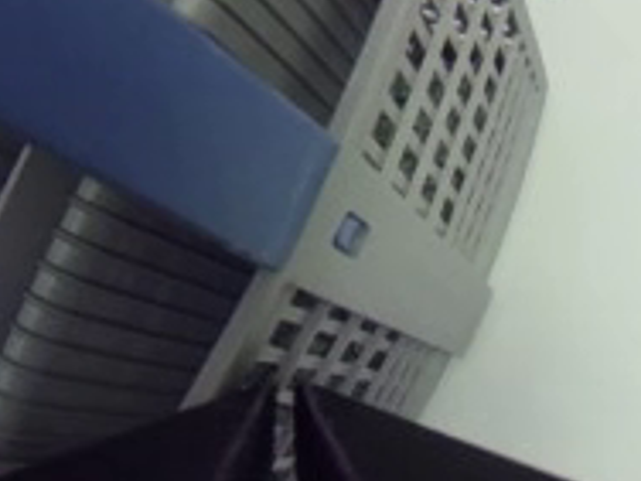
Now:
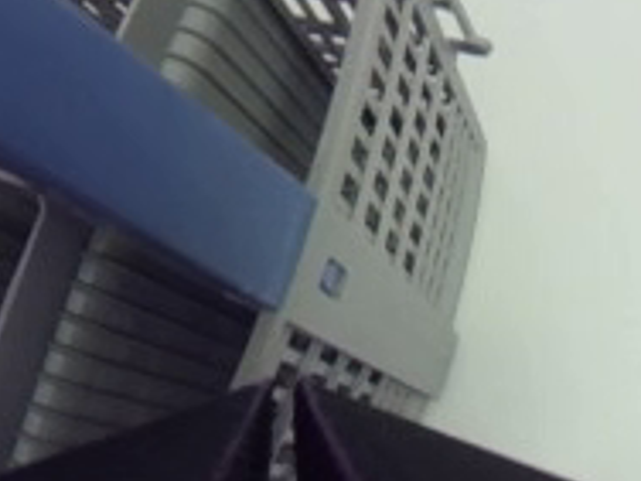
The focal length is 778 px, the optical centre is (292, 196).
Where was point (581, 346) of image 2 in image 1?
[599, 287]
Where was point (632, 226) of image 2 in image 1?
out of view
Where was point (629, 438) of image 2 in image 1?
out of view
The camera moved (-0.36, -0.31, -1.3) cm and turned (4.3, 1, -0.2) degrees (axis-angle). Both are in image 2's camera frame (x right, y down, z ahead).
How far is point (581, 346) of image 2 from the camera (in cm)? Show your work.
In image 1: (599, 287)
Lens distortion: too large to triangulate
Depth ≈ 20.5 cm
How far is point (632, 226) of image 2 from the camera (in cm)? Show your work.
In image 1: out of view, so can't triangulate
Depth ≈ 21.0 cm
